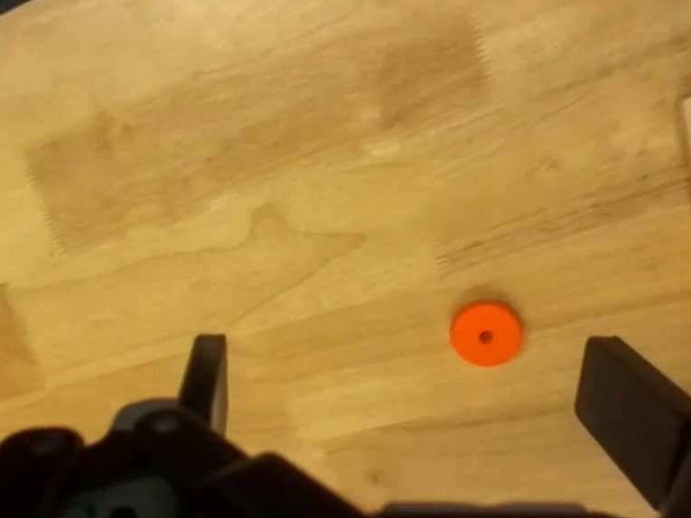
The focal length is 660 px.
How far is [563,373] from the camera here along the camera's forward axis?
0.372 meters

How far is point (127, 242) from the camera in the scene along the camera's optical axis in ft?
1.284

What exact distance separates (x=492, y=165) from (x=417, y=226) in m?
0.049

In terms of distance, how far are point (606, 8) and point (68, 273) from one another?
330 millimetres

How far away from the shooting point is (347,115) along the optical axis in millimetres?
358

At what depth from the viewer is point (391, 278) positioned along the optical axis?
37.4 centimetres

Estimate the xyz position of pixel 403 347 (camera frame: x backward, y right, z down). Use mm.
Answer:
(-382, 32, 51)

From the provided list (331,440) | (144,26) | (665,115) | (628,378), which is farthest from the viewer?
(331,440)

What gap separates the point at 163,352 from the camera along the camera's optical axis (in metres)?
0.405

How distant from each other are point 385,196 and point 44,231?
0.694 feet

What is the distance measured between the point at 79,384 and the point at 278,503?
376 millimetres

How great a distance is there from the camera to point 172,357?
40.4 cm

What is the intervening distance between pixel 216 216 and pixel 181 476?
11.51 inches

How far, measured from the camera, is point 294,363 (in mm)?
394

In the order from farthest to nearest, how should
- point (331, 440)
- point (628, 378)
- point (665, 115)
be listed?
point (331, 440)
point (665, 115)
point (628, 378)

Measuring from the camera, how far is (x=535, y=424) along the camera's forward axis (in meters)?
0.381

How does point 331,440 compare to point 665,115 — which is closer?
point 665,115

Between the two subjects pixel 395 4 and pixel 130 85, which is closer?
pixel 395 4

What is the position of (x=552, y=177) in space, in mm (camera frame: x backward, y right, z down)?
(-351, 104, -41)

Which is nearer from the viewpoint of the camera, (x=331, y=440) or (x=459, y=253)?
(x=459, y=253)

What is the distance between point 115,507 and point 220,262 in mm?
283

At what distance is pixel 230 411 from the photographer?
40.8 cm

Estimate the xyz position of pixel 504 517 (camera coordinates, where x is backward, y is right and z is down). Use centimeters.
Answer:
(-9.7, 2.3, 3.7)
